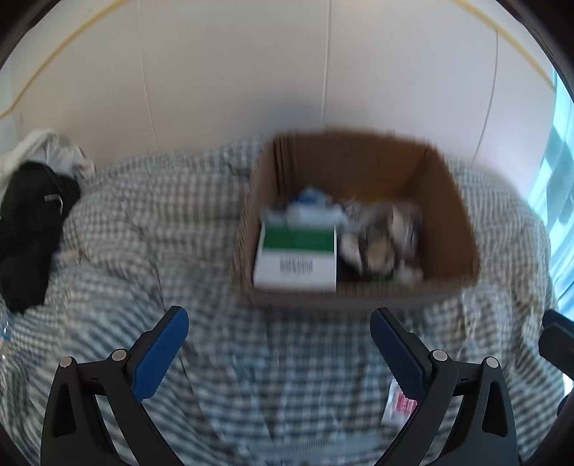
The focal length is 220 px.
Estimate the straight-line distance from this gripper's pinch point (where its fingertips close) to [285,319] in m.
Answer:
0.163

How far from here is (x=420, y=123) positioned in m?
0.322

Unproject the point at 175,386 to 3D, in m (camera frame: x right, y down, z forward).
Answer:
(-0.115, 0.157, 0.186)

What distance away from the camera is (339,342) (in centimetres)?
25.9

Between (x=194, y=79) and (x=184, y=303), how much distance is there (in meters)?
0.381

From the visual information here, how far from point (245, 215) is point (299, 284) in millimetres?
85

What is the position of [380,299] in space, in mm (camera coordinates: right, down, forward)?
(99, 54, 197)

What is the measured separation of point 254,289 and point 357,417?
19.2cm

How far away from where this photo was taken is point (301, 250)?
229 mm

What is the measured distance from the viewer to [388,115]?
32.9cm

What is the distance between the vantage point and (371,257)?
0.274 m

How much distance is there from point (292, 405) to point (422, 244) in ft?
0.947

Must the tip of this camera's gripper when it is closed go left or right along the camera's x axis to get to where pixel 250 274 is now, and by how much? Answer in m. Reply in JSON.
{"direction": "left", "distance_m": 0.029}

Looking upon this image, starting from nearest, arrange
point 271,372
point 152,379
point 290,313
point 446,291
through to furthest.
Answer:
1. point 152,379
2. point 446,291
3. point 271,372
4. point 290,313

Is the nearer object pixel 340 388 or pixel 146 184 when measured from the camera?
pixel 340 388

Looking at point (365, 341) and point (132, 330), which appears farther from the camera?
point (365, 341)

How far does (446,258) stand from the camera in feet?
0.740

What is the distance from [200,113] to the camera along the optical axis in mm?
351

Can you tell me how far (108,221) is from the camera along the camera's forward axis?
1.002ft

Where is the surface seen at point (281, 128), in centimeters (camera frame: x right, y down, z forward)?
(0.2, -21.9, 37.5)

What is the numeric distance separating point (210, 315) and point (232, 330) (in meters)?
0.037

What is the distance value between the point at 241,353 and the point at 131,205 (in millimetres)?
314

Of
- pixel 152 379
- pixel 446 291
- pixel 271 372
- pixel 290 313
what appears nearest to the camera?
pixel 152 379

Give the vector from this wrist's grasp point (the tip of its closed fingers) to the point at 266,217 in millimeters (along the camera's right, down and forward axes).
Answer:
(-16, -66, 122)

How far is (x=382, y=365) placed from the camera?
0.226 meters

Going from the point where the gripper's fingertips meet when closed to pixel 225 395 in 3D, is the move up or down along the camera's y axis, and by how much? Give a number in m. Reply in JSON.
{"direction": "down", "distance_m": 0.122}

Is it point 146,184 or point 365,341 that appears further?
point 146,184
